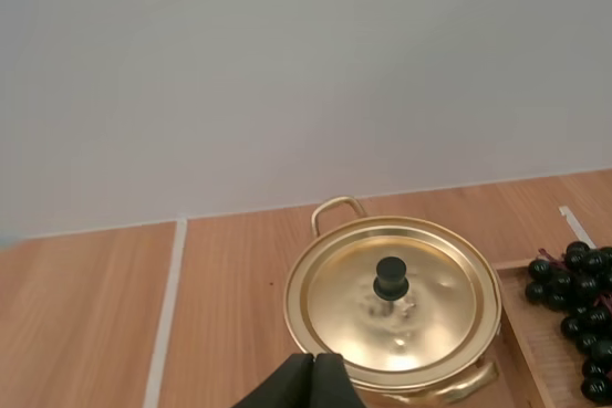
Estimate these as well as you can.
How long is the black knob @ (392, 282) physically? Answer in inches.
I'd say 1.3 in.
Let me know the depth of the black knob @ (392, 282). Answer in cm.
Somewhere near 32.2 cm.
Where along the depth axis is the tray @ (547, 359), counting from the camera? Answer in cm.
36.9 cm, roughly.
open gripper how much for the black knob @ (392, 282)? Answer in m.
Maybe 0.024 m.
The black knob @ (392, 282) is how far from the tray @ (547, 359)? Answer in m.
Around 0.161 m.
